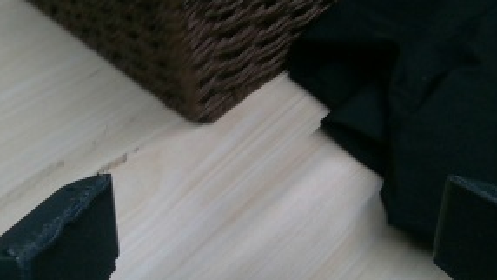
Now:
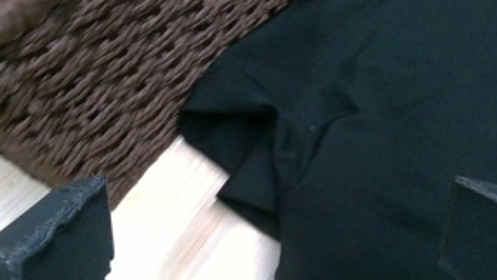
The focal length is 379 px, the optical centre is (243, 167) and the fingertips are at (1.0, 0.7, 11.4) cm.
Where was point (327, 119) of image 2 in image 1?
[441, 70]
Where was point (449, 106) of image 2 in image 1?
out of view
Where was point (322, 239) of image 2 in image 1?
[437, 161]
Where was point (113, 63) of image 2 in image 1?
out of view
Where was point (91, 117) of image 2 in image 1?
[227, 14]
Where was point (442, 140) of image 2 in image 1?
out of view
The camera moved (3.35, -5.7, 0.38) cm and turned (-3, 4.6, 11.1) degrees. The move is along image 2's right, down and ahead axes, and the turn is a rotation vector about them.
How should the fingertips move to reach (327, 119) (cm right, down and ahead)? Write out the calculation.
Same point in image 1: (441, 70)
Lens distortion: small
With the camera's turn undone = (441, 70) rotated by (3, -4.6, -11.1) degrees = (383, 20)
Parallax in y = 20 - 119 = -99 px
Pixels from centre = 20 - 167 = -147 px
Depth = (focal length * move down - pixels from centre * move ahead) / parallax = (379 * (-5.7) - (-147) * 0.38) / (-99) = (-2160.3 - (-55.86)) / (-99) = -2104.44 / (-99) = 21.3 cm
Right of the camera = (x - centre x) * depth / focal length = (327 - 243) * 21.3 / 379 = 4.7 cm
Down from the camera = (y - centre y) * depth / focal length = (119 - 167) * 21.3 / 379 = -2.7 cm
Offset = (right, down, depth) - fingertips = (4.7, -2.7, 21.3) - (1.0, 0.7, 11.4) = (3.7, -3.4, 9.9) cm
Would closing now pinch that exact spot? no
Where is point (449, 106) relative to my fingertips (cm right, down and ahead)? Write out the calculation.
Same point in image 1: out of view, so can't triangulate
Estimated depth ~ 18.1 cm
Right of the camera = (x - centre x) * depth / focal length = (449 - 243) * 18.1 / 379 = 9.8 cm
Down from the camera = (y - centre y) * depth / focal length = (106 - 167) * 18.1 / 379 = -2.9 cm
Offset = (right, down, depth) - fingertips = (9.8, -2.9, 18.1) - (1.0, 0.7, 11.4) = (8.8, -3.6, 6.7) cm
Would closing now pinch that exact spot? no
